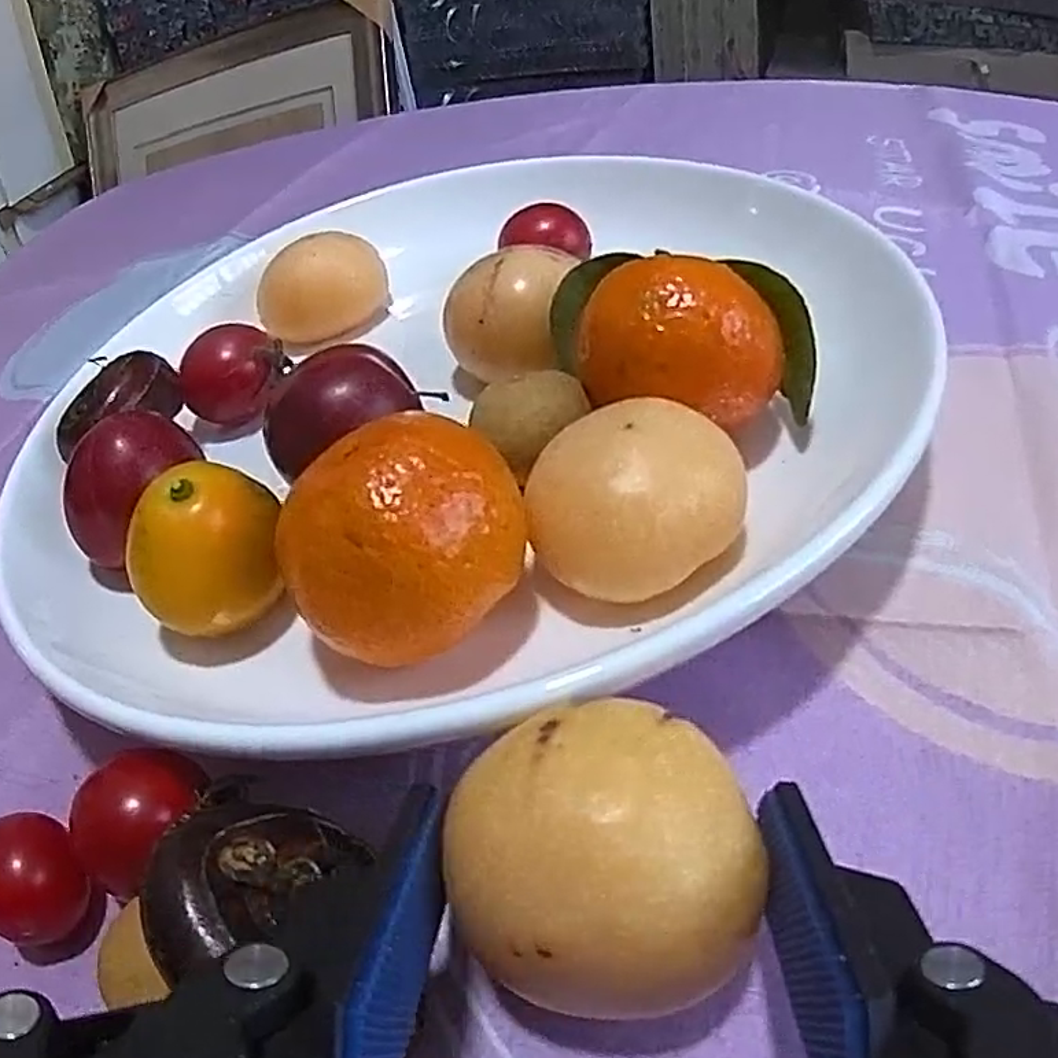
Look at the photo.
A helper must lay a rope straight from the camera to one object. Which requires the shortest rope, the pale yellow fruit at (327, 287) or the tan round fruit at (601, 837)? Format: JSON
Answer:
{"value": "the tan round fruit"}
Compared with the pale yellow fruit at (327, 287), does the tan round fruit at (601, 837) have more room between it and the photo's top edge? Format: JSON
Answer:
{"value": "yes"}
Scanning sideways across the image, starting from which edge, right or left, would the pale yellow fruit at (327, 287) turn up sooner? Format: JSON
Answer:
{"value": "left"}
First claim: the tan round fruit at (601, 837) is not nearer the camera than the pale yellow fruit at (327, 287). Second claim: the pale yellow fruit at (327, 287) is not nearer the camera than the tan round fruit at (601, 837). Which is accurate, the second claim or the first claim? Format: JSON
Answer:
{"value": "the second claim"}
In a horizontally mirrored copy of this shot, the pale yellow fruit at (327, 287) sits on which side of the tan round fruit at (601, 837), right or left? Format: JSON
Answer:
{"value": "right"}
